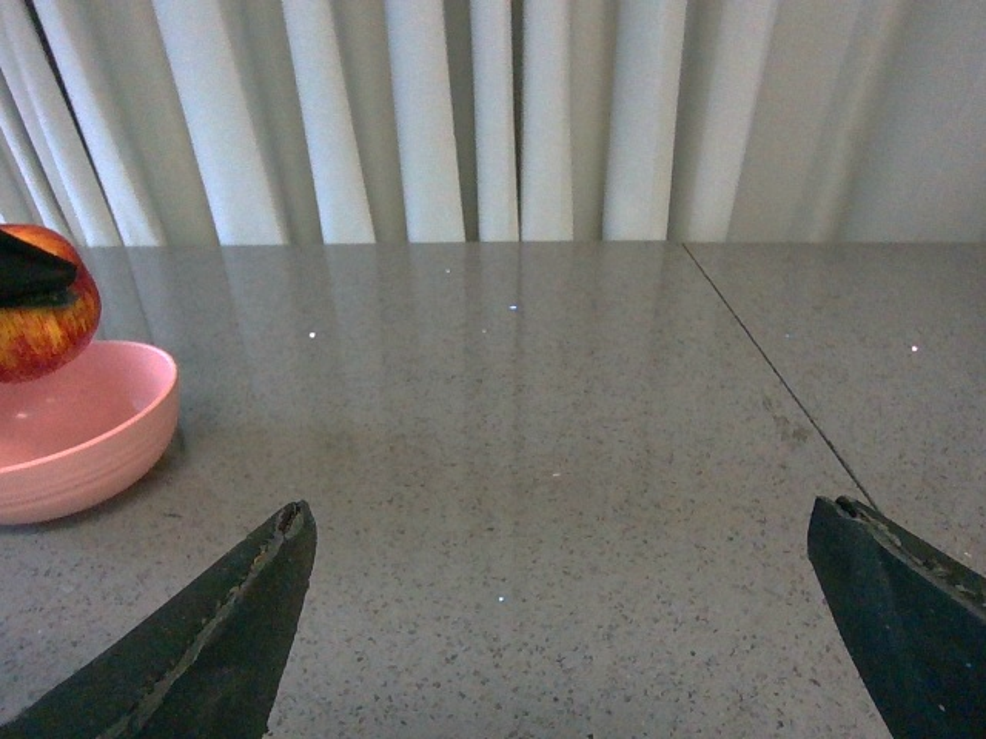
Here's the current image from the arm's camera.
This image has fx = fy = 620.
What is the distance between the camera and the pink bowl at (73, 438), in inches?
14.4
